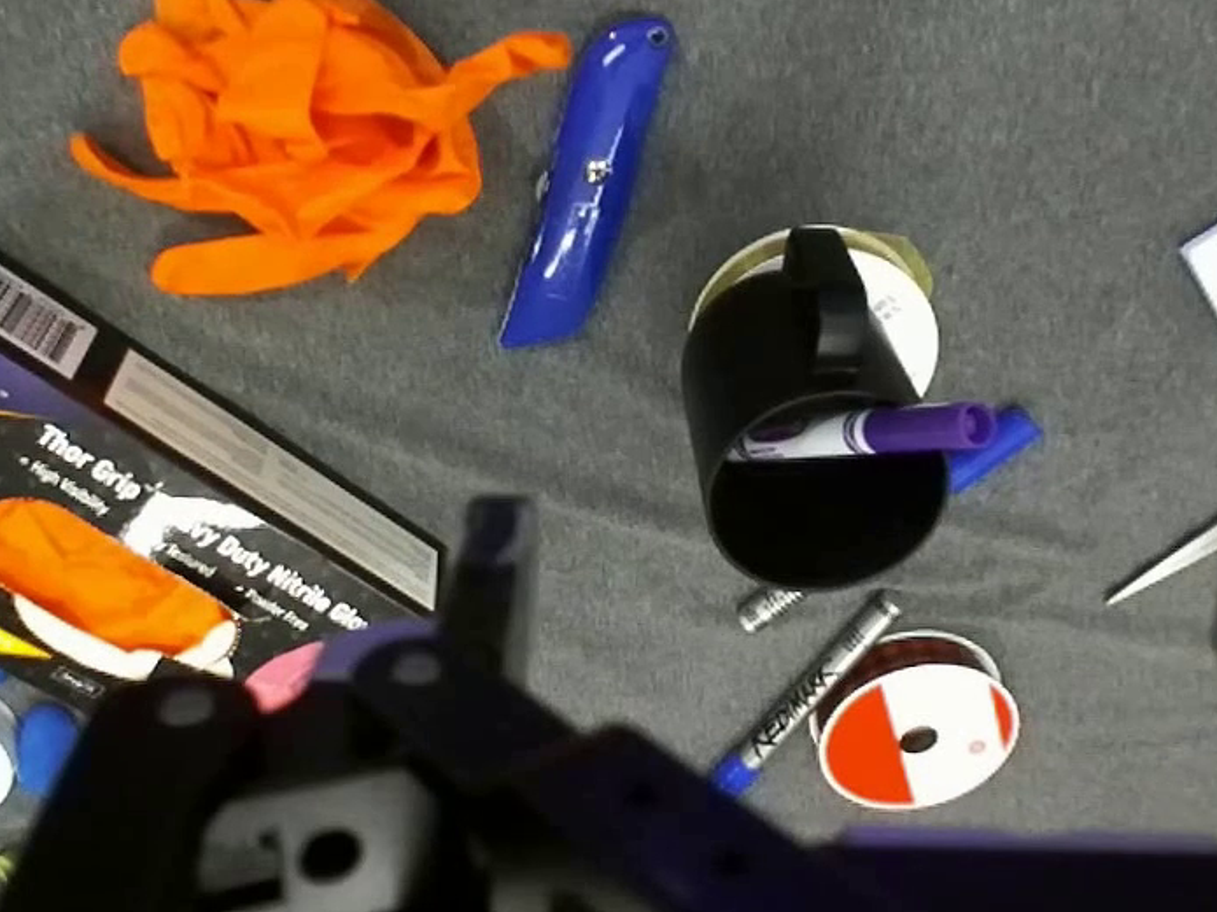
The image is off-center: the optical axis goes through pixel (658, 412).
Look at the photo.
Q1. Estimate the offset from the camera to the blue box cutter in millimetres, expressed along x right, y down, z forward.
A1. [-23, -86, 485]

